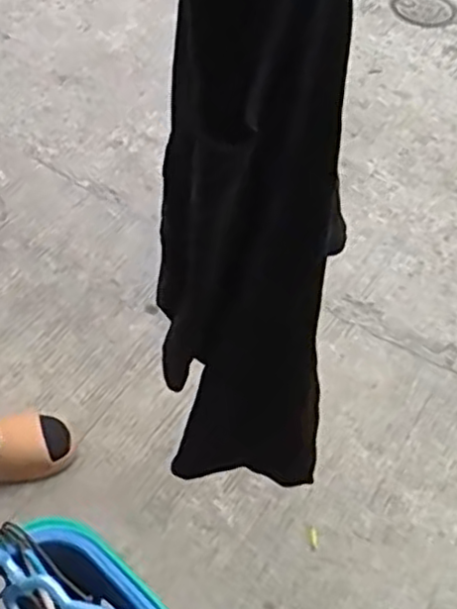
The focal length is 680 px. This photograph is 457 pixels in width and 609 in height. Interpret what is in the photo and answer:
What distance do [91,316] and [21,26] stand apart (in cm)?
94.4

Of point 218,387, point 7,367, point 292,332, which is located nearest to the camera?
point 292,332

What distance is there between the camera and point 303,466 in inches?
31.10

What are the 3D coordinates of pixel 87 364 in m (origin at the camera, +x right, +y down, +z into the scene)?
(-0.248, 0.104, 1.208)

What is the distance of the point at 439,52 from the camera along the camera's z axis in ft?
5.93

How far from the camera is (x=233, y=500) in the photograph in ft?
3.56

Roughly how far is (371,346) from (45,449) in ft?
1.98

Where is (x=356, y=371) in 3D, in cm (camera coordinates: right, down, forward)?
(22.7, 11.7, 124.4)

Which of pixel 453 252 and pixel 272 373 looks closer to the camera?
pixel 272 373

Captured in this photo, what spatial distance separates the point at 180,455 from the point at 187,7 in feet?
1.86

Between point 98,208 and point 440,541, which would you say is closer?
point 440,541

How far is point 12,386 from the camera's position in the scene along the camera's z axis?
1157 millimetres

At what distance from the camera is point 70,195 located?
56.48 inches

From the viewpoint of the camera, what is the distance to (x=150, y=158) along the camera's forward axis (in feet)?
5.01

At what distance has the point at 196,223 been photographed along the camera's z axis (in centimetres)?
52.6

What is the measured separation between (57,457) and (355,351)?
555 mm

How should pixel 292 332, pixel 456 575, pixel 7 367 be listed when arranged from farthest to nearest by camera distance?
pixel 7 367
pixel 456 575
pixel 292 332

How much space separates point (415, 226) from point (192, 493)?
2.477 feet

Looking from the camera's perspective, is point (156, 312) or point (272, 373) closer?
point (272, 373)

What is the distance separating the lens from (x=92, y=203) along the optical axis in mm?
1422

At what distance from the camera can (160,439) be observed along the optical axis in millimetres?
1136

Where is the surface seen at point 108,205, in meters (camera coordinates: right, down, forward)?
(-0.256, -0.211, 1.421)

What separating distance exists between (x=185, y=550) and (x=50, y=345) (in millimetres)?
419
